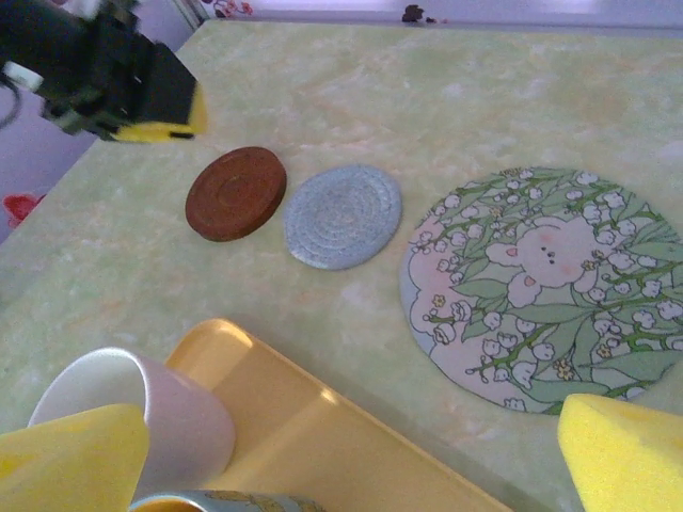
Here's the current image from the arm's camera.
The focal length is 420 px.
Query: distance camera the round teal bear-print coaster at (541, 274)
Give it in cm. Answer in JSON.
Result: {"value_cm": 27.6}
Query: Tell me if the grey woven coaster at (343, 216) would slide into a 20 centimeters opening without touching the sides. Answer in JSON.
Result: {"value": true}
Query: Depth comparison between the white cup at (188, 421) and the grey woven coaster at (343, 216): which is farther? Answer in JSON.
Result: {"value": "grey woven coaster"}
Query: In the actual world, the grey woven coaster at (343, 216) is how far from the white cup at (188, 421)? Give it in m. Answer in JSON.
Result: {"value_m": 0.195}
